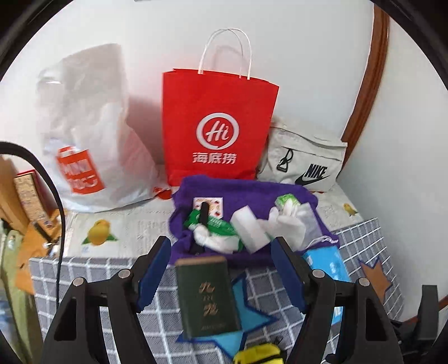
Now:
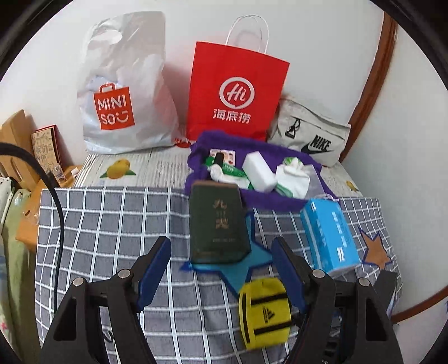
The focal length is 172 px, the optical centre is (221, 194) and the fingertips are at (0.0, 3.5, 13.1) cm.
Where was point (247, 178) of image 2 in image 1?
[237, 235]
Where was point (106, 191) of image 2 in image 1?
[90, 265]
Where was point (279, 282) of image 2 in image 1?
[272, 347]
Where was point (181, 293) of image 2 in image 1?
[180, 362]
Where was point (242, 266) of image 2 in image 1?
[236, 333]
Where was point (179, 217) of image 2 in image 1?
[167, 291]
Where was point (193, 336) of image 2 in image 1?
out of view
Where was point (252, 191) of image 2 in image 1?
[243, 253]
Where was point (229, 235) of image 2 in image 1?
[219, 321]
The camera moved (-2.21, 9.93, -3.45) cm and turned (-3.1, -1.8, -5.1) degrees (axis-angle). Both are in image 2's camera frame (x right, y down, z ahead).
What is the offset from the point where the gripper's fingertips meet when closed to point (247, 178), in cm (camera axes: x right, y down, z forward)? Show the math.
In image 1: (237, 235)
Lens distortion: small
Without the rotation = (237, 235) rotated by (3.1, 1.8, 5.1) degrees = (239, 227)
Shift in y = 227 − 178 = 49 px
Pixels from centre = 227 − 194 = 33 px
Depth = (focal length × move down − pixels from centre × move ahead) ÷ shift = (172 × 9.93 − 33 × (-3.45)) ÷ 49 = (1707.96 − (-113.85)) ÷ 49 = 1821.81 ÷ 49 = 37.2 cm
Right of the camera ≈ 5.8 cm
Down from the camera ≈ -3.4 cm
Offset = (right, down, depth) − fingertips = (5.8, -3.4, 37.2) − (0.0, 3.5, 13.1) = (5.8, -6.9, 24.1) cm
Between the fingers? no
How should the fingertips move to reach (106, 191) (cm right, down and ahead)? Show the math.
In image 1: (90, 265)
Lens distortion: too large to triangulate
Depth by eye ≈ 26.9 cm
Right of the camera ≈ -21.4 cm
Down from the camera ≈ -0.6 cm
Offset = (right, down, depth) − fingertips = (-21.4, -0.6, 26.9) − (0.0, 3.5, 13.1) = (-21.4, -4.1, 13.8) cm
Between the fingers? no
